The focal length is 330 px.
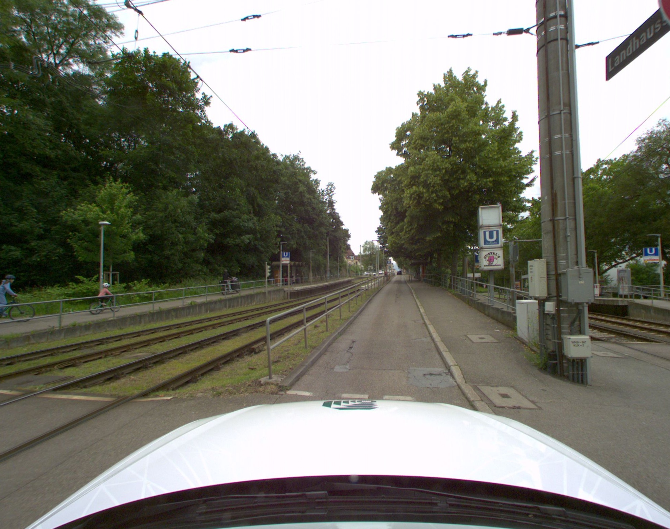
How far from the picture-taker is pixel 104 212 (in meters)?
20.9

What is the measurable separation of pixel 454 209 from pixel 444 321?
1116cm

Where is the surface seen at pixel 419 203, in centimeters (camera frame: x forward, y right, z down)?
(1833, 474, -337)

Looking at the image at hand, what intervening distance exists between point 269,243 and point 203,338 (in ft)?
83.0

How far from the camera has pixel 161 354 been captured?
7.58 m

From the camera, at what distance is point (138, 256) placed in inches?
884

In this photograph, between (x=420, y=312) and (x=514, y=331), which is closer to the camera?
(x=514, y=331)

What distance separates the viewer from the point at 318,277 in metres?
53.6

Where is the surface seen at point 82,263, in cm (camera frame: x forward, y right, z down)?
(2149, -1601, -2)

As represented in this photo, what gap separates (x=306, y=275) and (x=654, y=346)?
39702 millimetres

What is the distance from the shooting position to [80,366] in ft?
23.9

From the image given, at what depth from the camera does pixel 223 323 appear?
1402cm

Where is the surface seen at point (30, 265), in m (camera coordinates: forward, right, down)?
(20.03, -17.92, 0.08)

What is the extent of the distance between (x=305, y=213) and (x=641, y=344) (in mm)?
39462

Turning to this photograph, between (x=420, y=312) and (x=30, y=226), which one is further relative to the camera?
(x=30, y=226)

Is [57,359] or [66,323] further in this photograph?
[66,323]

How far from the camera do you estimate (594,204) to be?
121 feet

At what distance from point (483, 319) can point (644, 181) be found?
3366 cm

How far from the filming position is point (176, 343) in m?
9.70

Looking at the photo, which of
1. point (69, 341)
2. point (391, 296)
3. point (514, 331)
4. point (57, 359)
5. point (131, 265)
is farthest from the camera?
point (131, 265)

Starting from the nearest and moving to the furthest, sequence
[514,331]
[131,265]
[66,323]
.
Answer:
[514,331] → [66,323] → [131,265]

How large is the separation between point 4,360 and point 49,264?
16175mm

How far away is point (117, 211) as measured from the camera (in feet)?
62.0
